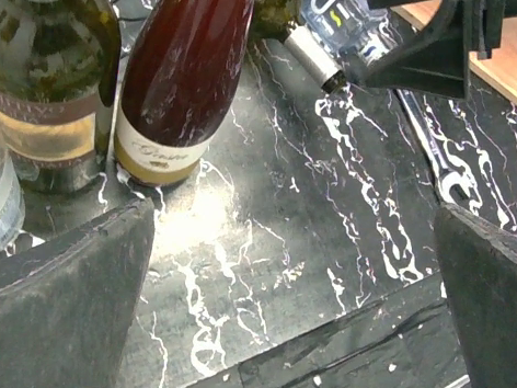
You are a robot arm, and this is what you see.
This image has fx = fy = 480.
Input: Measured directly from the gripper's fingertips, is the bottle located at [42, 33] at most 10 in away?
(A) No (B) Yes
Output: (B) Yes
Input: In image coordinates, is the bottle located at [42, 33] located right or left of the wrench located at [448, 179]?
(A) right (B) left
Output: (B) left
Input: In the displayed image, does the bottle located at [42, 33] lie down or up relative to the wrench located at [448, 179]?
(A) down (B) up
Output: (B) up
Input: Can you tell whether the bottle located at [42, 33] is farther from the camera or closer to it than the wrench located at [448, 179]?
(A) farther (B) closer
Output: (B) closer
